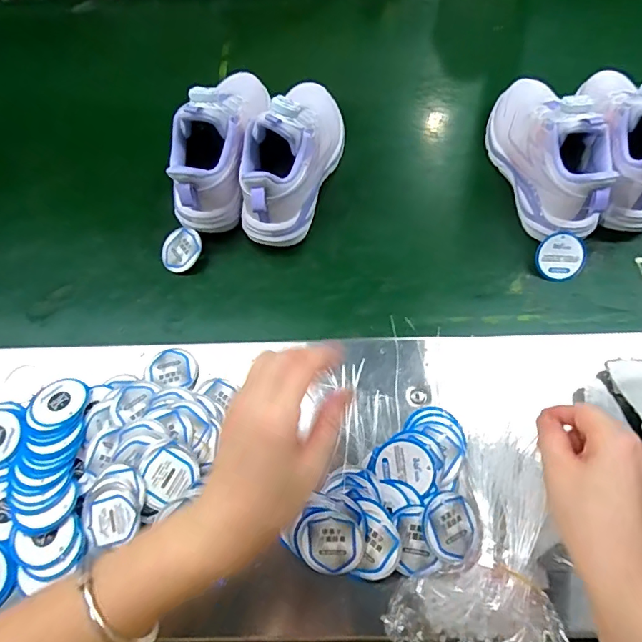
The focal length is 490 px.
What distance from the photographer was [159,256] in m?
0.525

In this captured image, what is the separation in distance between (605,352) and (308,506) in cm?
29.9

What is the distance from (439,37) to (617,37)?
8.86 inches

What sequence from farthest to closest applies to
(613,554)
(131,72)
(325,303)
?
(131,72)
(325,303)
(613,554)

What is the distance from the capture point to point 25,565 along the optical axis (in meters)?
0.370

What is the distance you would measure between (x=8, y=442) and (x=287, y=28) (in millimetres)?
646

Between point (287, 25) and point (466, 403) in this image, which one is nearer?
point (466, 403)

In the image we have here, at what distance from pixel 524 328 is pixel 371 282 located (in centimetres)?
15.7

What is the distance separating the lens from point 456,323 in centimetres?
47.9

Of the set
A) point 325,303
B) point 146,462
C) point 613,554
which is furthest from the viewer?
point 325,303

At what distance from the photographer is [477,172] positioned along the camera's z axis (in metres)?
0.561

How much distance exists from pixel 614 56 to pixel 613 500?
601 mm

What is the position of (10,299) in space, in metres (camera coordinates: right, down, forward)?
(-0.327, -0.023, 0.513)

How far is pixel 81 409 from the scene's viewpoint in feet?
1.394

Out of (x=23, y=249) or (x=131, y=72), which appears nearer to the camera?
(x=23, y=249)

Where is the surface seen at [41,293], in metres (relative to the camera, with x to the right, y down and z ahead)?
(-0.296, -0.029, 0.516)

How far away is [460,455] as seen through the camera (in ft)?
1.294

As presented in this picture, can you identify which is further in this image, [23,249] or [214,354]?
[23,249]

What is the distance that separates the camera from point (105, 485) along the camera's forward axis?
1.273 ft

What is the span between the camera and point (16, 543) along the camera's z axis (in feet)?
1.223

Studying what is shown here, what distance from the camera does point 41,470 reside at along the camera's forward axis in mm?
396

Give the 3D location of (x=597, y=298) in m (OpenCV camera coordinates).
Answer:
(0.279, -0.023, 0.491)

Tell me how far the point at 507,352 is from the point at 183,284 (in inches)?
12.96
